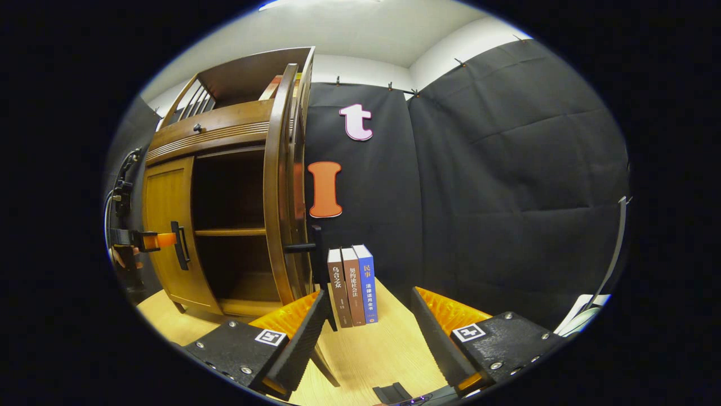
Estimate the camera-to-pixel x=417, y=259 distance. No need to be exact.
102 cm.
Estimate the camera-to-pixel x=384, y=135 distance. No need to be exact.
107 cm.
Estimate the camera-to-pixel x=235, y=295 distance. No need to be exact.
48 cm.
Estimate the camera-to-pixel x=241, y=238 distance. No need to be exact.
72 cm.
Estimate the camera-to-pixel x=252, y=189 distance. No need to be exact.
72 cm.
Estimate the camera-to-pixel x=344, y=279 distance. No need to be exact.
48 cm.
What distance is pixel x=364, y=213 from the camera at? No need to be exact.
101 cm.
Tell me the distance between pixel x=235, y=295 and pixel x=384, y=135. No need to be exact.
124 cm.
